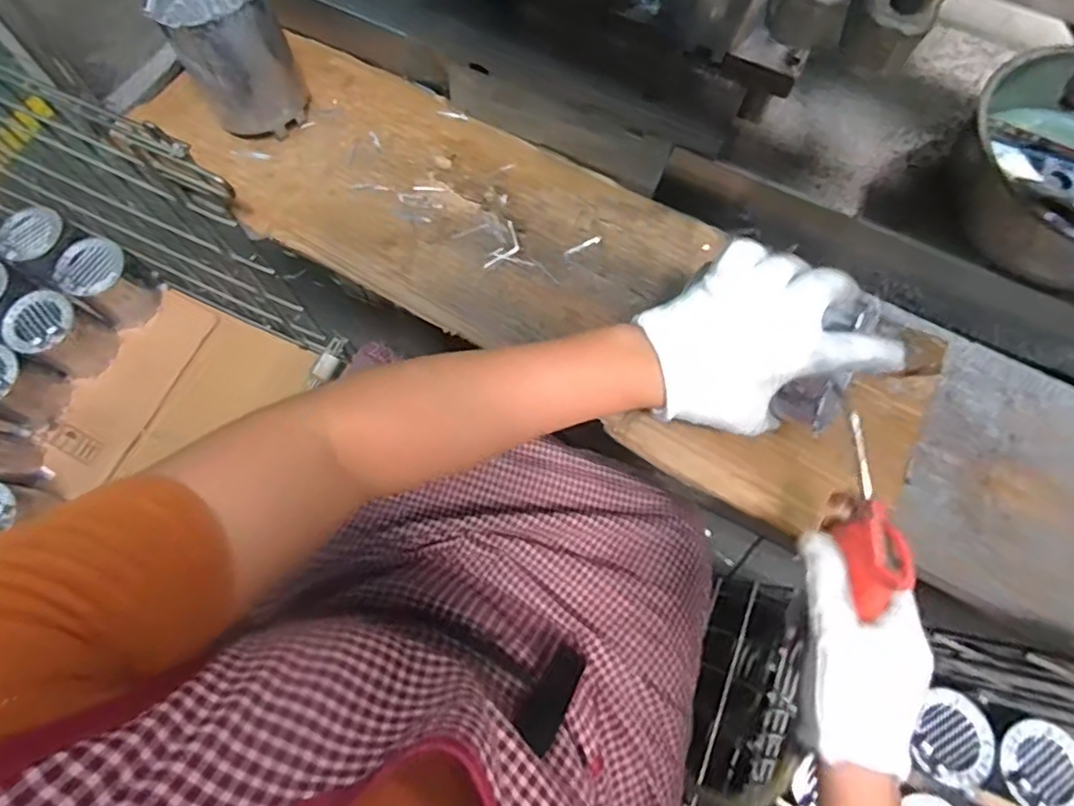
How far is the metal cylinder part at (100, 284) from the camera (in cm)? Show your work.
Endpoints: (64, 250), (155, 314)
True size: about 16.0 cm
Apparent size = sqrt((155 - 64)^2 + (314 - 250)^2) = 111 px
Focal length: about 630 px
Distance = focal length * true size / apparent size = 630 * 16.0 / 111 = 90.8 cm
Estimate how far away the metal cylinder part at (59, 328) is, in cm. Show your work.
Endpoints: (11, 304), (104, 369)
True size: about 15.9 cm
Apparent size = sqrt((104 - 11)^2 + (369 - 304)^2) = 113 px
Distance = focal length * true size / apparent size = 630 * 15.9 / 113 = 88.6 cm
